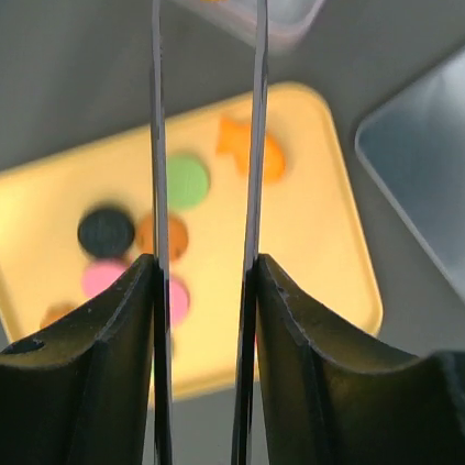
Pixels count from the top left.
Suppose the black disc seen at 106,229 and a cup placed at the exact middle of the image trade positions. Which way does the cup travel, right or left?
left

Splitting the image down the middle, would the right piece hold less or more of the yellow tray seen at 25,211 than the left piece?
less

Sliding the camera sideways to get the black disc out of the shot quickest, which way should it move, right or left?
right

